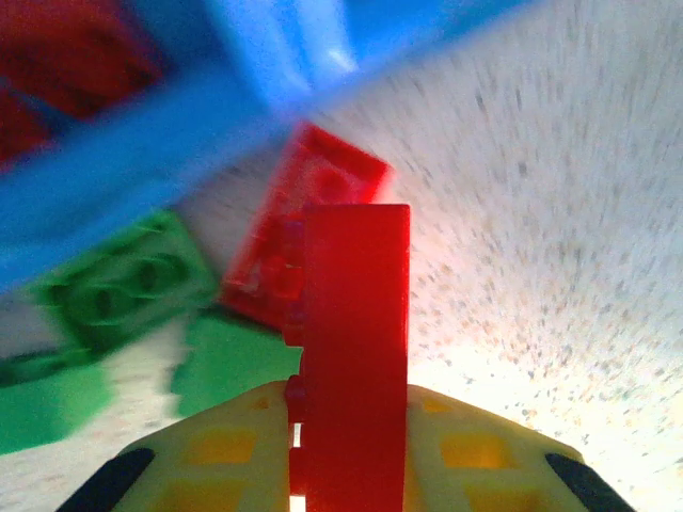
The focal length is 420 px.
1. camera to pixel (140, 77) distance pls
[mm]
roughly 112 millimetres
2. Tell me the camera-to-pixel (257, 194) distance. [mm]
roughly 154 millimetres
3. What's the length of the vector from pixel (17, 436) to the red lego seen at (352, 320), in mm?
roughly 110 millimetres
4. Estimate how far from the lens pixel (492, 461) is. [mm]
roughly 62 millimetres
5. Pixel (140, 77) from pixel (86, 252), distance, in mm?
roughly 56 millimetres
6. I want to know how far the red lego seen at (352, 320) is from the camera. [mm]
roughly 79 millimetres
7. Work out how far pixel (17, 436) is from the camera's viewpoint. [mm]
roughly 118 millimetres
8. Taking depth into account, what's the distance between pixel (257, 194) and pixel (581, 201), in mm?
roughly 130 millimetres
